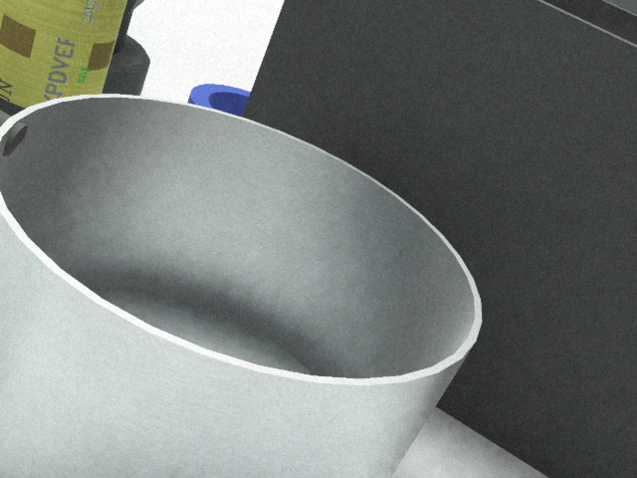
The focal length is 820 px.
**I'm trying to tell which is farther from the camera, the spot at (52, 30) or the spot at (367, 416). Tell me briefly.**
The spot at (52, 30), it's more distant.

**I'm trying to tell which is farther from the camera, the spot at (506, 256) or the spot at (106, 326). Tell me briefly.**
The spot at (506, 256), it's more distant.

**Is the spot at (563, 373) more than 0.2 m from where the picture was taken? Reply YES or NO.**
YES

**quick q: the spot at (417, 108) under 0.2 m from the cam? Reply YES or NO.**
NO

